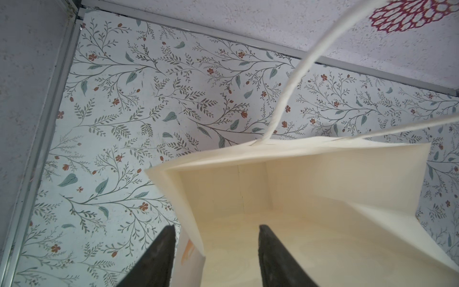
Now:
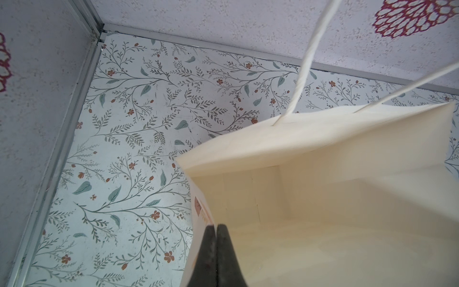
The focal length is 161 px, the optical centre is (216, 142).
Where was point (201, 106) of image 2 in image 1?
[190, 97]
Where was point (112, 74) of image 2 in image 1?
[94, 58]
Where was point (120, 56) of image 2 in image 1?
[102, 38]
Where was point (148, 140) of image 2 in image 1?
[135, 132]
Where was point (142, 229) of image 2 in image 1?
[131, 219]
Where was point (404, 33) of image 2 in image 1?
[400, 28]
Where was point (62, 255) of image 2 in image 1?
[51, 244]
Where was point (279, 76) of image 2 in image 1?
[272, 67]
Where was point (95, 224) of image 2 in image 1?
[83, 216]
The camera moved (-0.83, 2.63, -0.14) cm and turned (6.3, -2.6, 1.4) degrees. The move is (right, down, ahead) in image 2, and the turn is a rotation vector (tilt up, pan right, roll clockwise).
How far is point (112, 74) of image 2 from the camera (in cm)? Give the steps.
Same point in image 1: (94, 58)
Lens distortion: small, but non-square pixels can throw off triangulation
Depth by eye ≈ 38.2 cm
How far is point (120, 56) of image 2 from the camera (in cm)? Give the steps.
Same point in image 1: (102, 38)
Lens distortion: small, but non-square pixels can throw off triangulation
Depth by eye ≈ 39.6 cm
